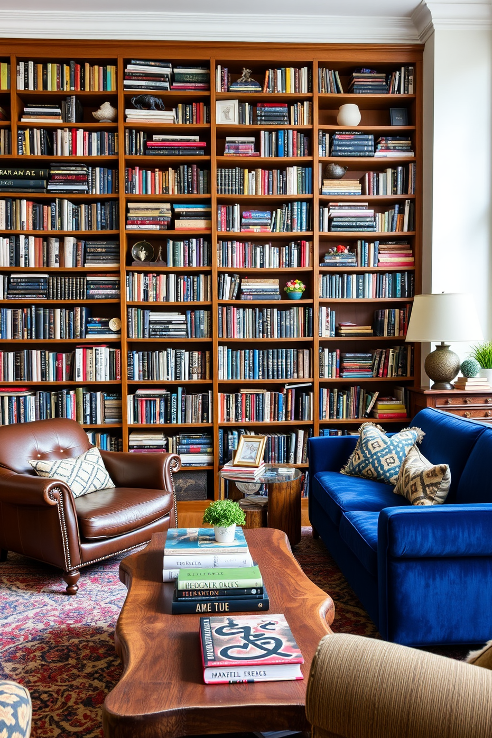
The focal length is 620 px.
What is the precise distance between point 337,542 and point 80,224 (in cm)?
291

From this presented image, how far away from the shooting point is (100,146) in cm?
448

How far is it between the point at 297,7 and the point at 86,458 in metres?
3.36

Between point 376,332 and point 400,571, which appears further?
point 376,332

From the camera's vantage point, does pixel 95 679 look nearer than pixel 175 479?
Yes

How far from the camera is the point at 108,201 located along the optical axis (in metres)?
4.57

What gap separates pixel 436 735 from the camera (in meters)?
0.83

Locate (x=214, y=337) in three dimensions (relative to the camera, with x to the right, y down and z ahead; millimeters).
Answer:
(-234, -231, 4540)

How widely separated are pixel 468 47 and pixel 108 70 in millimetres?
2546

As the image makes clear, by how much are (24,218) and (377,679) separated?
4.30 meters

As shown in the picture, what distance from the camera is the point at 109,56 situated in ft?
14.5

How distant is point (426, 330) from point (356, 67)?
2.16 m

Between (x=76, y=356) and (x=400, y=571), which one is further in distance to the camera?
(x=76, y=356)

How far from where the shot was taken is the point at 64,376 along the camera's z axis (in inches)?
180

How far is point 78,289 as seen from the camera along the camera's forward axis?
14.8 ft

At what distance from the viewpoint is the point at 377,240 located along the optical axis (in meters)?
4.80

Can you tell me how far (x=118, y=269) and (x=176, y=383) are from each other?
93 centimetres

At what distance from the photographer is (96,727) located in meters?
1.92

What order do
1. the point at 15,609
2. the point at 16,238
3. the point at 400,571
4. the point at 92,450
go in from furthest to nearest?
the point at 16,238, the point at 92,450, the point at 15,609, the point at 400,571

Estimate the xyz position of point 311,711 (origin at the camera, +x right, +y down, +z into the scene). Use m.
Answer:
(0.10, 0.52, 0.93)

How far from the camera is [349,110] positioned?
14.8 ft

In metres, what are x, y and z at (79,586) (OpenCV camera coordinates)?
(-0.86, 1.12, 3.17)

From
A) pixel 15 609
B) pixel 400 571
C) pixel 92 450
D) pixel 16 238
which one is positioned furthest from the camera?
pixel 16 238
